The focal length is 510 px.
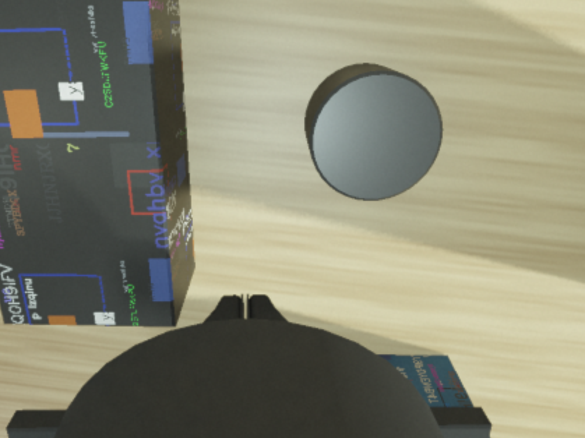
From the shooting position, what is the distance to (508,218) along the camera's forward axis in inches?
6.48

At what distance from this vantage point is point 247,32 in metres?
0.142

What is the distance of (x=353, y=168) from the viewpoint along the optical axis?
0.130 m

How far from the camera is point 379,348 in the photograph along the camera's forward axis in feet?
0.591

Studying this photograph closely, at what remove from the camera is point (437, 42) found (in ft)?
0.477

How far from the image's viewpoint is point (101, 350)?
17.8cm

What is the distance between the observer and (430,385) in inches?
6.51

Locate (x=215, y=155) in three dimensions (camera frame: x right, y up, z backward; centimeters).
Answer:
(-2.4, 1.9, -15.4)

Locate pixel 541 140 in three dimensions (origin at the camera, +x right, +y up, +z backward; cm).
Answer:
(7.0, 2.2, -15.6)

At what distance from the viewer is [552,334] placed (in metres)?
0.180
